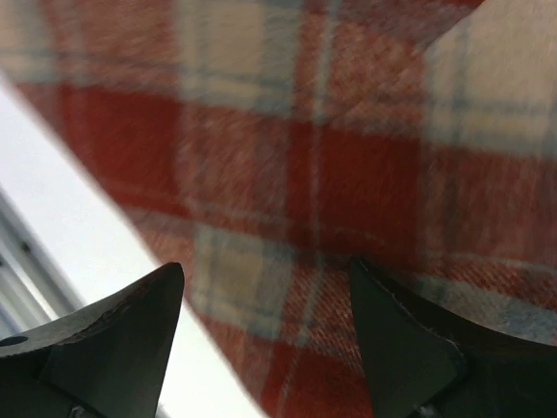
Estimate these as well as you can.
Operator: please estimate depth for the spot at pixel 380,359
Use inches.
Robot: It's roughly 4.0 inches from the lens.
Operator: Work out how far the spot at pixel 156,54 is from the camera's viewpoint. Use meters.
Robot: Roughly 0.157 meters from the viewpoint.
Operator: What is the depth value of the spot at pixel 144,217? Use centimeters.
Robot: I'd say 18.0 centimeters.
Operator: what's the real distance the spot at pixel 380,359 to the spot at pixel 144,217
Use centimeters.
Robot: That's roughly 12.7 centimeters.
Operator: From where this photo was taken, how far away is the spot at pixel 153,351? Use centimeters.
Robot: It's about 11.1 centimeters away.
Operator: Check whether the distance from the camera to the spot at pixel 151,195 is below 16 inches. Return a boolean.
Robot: true
